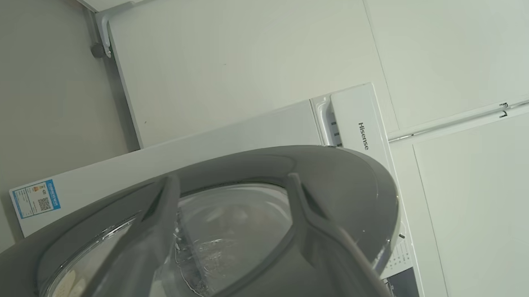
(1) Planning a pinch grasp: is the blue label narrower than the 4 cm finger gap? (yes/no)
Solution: No.
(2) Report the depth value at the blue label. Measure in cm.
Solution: Around 51.3 cm.
